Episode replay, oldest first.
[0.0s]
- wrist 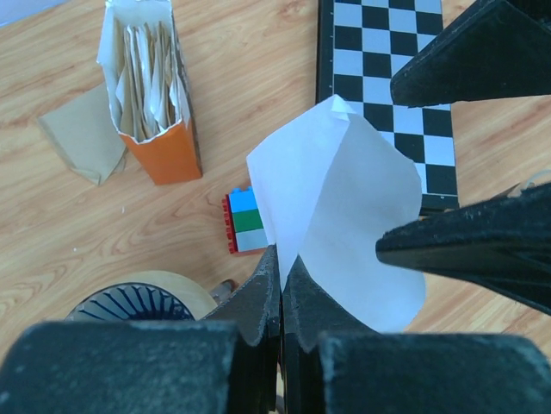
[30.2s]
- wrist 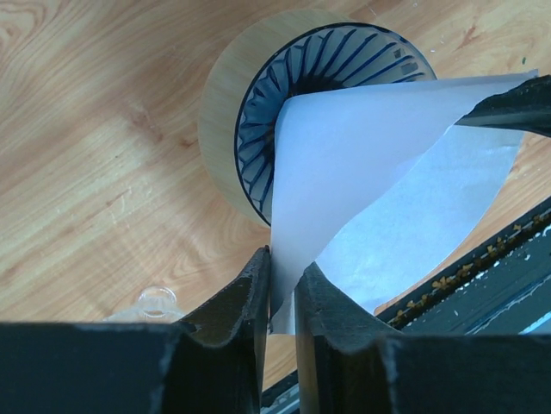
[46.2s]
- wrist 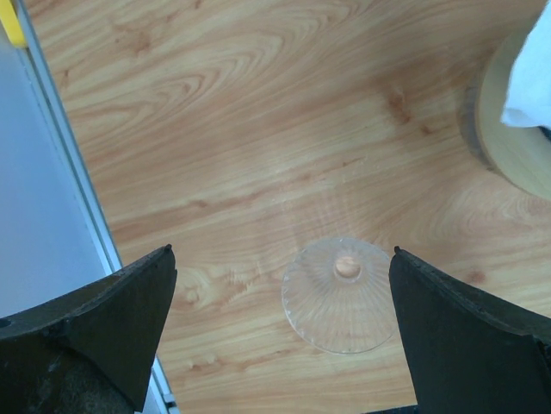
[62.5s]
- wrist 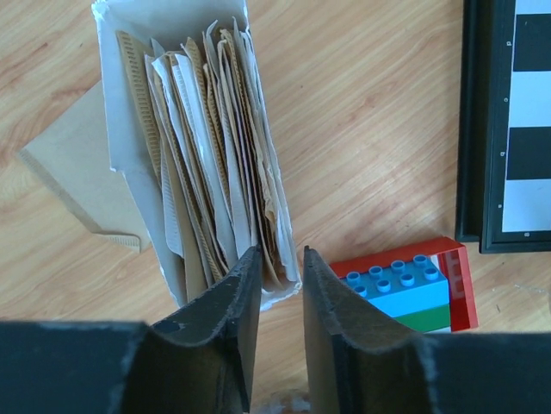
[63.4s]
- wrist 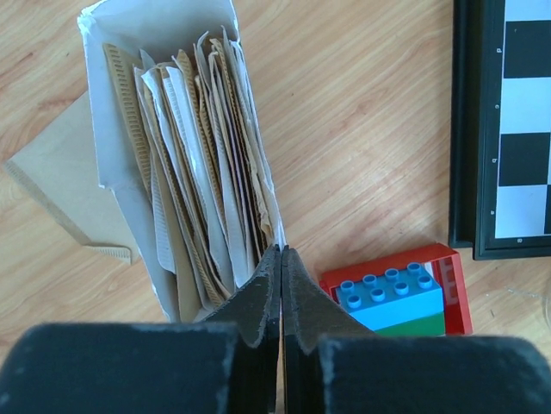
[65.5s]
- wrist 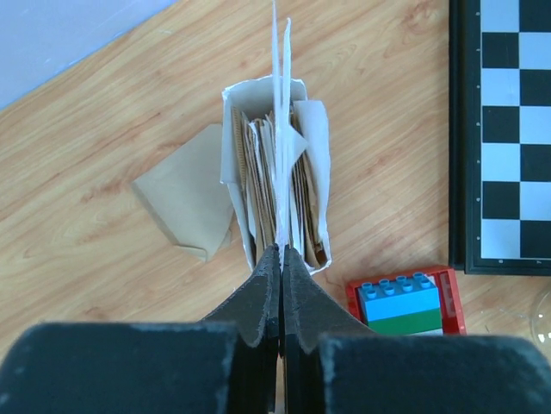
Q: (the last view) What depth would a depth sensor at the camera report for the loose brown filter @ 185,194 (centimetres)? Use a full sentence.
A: The loose brown filter @ 185,194 lies at roughly 38.9 centimetres from the camera.
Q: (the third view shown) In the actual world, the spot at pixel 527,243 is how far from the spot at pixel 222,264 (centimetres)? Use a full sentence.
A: The distance separating the spot at pixel 527,243 and the spot at pixel 222,264 is roughly 28.8 centimetres.
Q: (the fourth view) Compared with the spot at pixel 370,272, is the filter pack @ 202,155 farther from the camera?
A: No
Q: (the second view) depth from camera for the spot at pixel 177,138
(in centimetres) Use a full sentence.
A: From where the picture was taken, the spot at pixel 177,138 is about 29.3 centimetres away.
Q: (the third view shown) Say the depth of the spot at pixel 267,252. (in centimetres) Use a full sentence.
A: Measured from the camera, the spot at pixel 267,252 is 37.5 centimetres away.
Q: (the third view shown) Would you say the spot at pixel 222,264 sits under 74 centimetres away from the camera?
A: Yes
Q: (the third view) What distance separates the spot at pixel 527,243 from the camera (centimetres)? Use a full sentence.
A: The spot at pixel 527,243 sits 32.0 centimetres from the camera.
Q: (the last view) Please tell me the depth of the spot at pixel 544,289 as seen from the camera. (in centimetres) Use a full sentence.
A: The range from the camera to the spot at pixel 544,289 is 36.8 centimetres.
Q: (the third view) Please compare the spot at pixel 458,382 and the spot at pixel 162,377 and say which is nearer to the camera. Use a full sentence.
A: Comparing how far the spot at pixel 458,382 and the spot at pixel 162,377 are from the camera, the nearer is the spot at pixel 458,382.
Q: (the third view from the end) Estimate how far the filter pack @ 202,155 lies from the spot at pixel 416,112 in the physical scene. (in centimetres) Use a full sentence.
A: distance from the spot at pixel 416,112 to the filter pack @ 202,155 is roughly 18.6 centimetres
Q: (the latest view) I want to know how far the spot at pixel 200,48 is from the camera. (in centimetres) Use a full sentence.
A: The camera is separated from the spot at pixel 200,48 by 39.8 centimetres.
